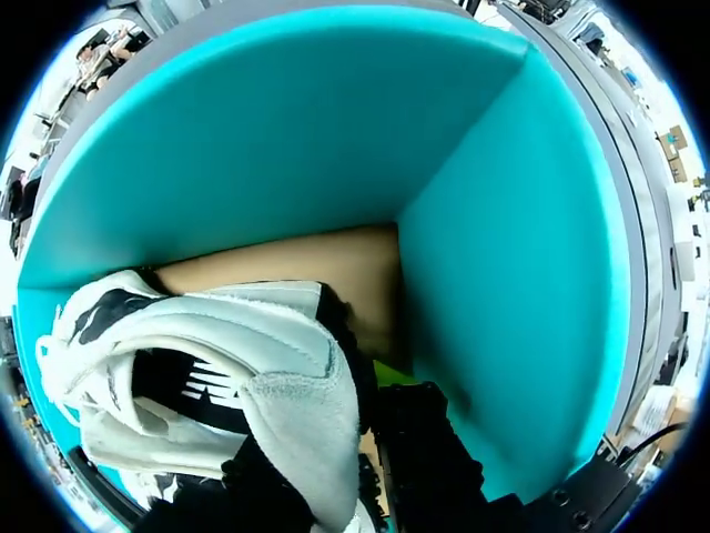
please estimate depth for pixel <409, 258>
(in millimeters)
126
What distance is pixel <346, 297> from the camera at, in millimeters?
148
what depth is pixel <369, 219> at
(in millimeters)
127
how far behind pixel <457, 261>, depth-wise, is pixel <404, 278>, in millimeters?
74
